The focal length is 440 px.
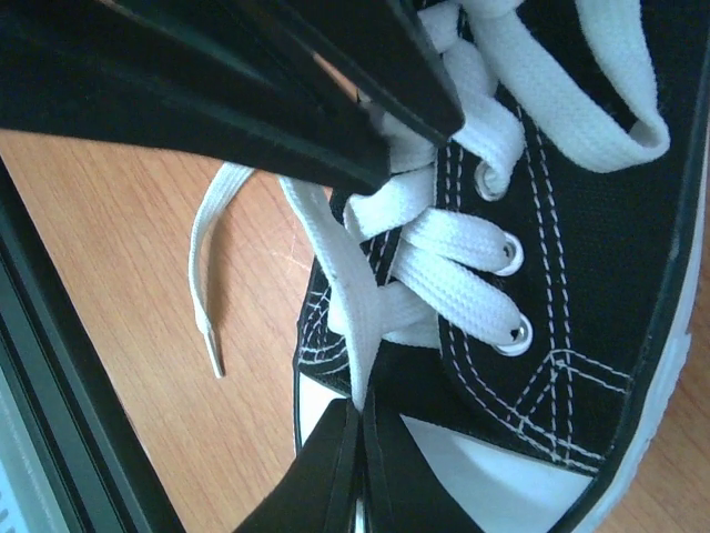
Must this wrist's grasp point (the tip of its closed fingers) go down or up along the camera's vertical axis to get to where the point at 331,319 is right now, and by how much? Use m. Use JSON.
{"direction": "up", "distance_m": 0.022}

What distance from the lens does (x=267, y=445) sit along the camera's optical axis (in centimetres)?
16.5

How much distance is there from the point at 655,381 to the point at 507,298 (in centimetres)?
3.8

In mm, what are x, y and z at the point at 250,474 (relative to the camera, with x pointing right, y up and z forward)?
(-41, -82, 169)

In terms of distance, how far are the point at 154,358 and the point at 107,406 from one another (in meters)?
0.045

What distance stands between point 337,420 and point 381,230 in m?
0.036

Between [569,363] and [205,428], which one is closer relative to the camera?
[569,363]

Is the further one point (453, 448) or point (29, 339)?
point (29, 339)

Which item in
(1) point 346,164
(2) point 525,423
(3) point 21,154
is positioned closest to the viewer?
(1) point 346,164

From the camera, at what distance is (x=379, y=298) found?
0.087 m

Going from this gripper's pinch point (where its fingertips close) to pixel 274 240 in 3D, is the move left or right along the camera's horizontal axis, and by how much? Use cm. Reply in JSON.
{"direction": "left", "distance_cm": 3.1}

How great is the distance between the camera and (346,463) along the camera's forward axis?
62 millimetres

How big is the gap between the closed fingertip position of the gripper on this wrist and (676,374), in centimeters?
7.1

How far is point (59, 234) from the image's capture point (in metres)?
0.217

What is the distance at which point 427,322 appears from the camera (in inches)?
3.57

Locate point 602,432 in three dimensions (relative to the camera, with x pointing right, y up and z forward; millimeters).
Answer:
(52, -35, 90)

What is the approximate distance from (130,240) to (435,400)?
0.161 meters

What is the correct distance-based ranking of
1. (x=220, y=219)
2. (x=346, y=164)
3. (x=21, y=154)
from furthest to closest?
(x=21, y=154) → (x=220, y=219) → (x=346, y=164)

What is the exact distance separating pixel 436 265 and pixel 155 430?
0.165 m

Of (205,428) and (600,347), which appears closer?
(600,347)

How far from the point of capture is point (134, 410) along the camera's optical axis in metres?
0.196

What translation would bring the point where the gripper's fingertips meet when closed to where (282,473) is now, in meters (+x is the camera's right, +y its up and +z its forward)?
(-0.029, -0.044, 0.067)

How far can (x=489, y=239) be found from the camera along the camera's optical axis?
87 mm

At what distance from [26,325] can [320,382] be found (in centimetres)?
21.3

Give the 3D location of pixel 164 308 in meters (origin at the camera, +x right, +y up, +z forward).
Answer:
(-0.082, -0.018, 0.187)

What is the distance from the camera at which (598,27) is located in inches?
3.04

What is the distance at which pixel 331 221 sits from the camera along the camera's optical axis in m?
0.086
